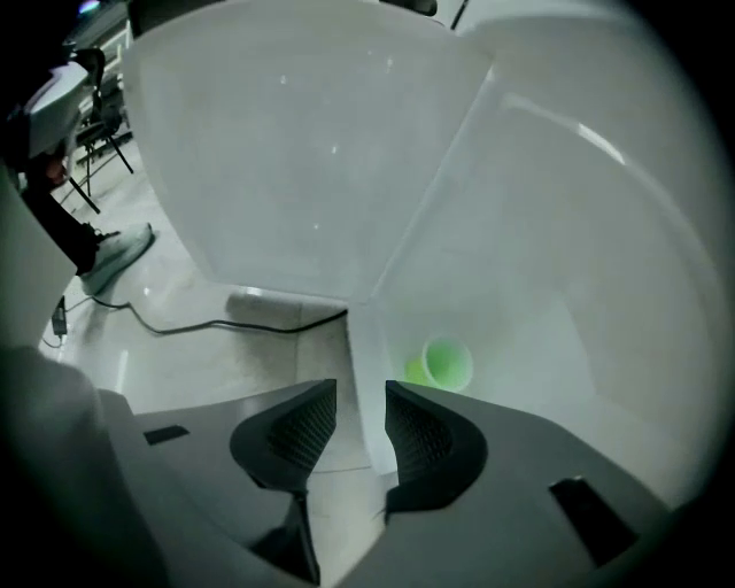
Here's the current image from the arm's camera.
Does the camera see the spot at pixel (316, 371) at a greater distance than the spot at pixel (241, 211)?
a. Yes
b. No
a

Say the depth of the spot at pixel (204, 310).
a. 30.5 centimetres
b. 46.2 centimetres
a

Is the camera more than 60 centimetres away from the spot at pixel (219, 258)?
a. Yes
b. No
b

